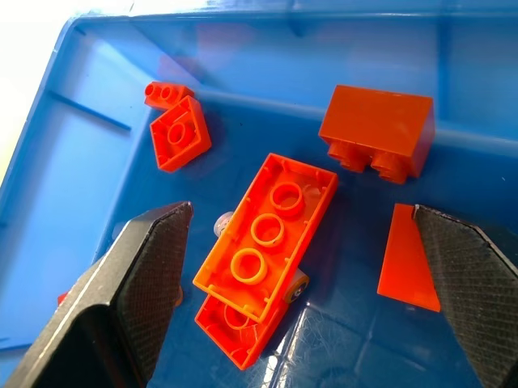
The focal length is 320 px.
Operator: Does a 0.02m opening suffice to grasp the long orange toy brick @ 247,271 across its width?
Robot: No
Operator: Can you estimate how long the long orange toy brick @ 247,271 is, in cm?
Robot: 6.5cm
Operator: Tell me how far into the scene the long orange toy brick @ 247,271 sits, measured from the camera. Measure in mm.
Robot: 130mm
